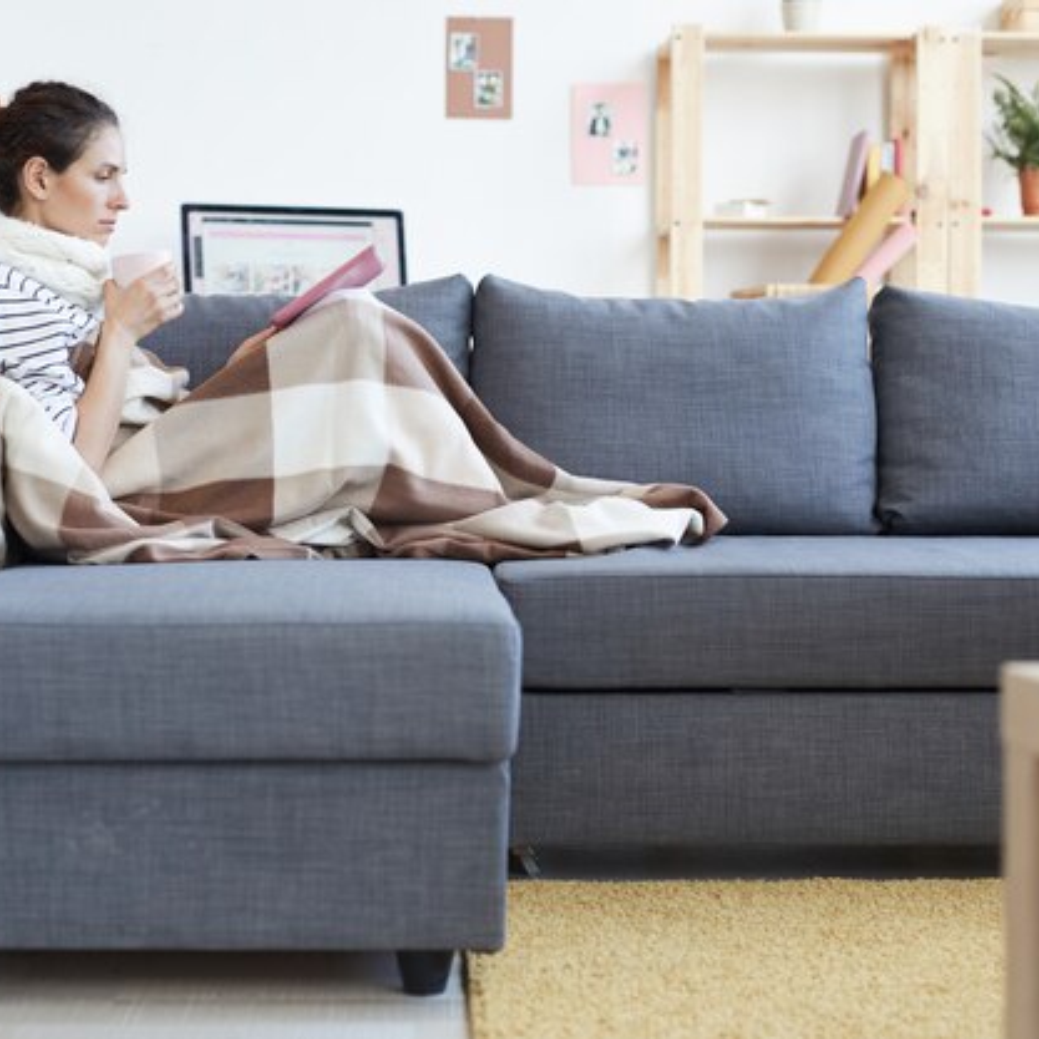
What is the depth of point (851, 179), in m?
4.389
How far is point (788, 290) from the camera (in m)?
4.395
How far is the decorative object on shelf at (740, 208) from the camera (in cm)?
439.8
